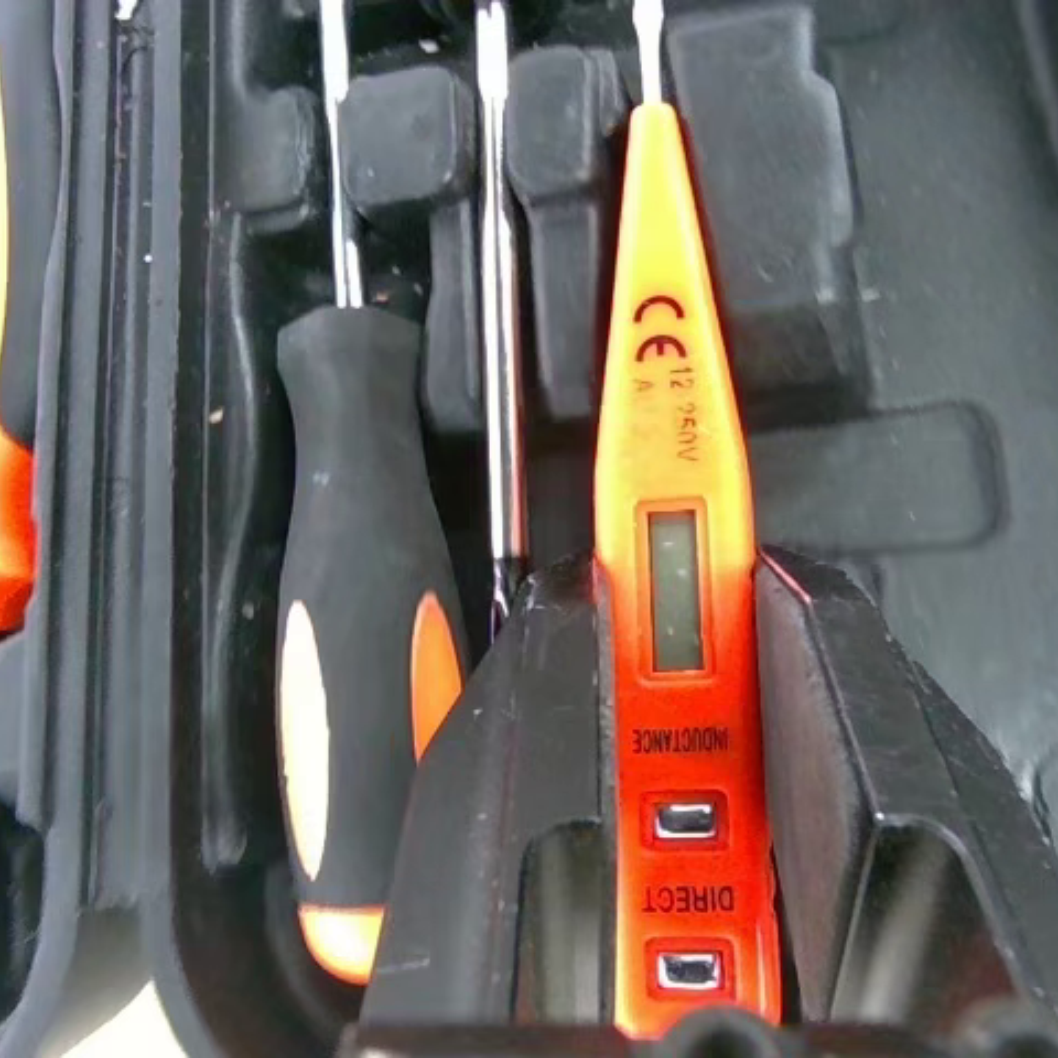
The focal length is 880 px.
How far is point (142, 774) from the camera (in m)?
0.105
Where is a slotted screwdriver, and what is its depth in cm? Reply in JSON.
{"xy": [353, 664], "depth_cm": 10.3}
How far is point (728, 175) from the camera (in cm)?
10.5
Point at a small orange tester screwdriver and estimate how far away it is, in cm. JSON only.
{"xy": [673, 441], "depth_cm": 9.6}
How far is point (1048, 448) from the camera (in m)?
0.109
